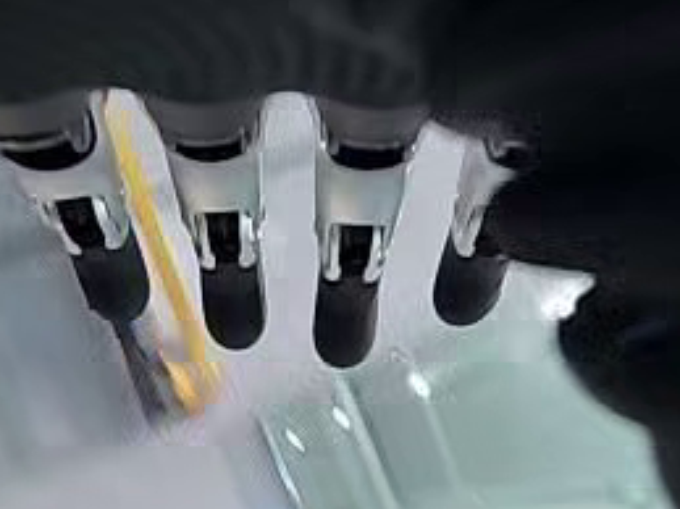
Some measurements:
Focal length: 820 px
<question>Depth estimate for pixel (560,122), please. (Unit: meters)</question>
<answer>It's 0.067 meters away.</answer>
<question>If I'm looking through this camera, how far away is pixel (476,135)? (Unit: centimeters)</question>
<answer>Roughly 7.6 centimeters from the viewpoint.</answer>
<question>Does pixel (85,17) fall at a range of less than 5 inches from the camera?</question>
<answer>yep</answer>
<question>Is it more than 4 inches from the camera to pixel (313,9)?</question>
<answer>nope</answer>
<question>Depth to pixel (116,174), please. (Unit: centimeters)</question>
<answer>14.5 centimeters, roughly.</answer>
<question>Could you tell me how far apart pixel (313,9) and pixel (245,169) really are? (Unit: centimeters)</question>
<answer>Close to 7.4 centimeters.</answer>
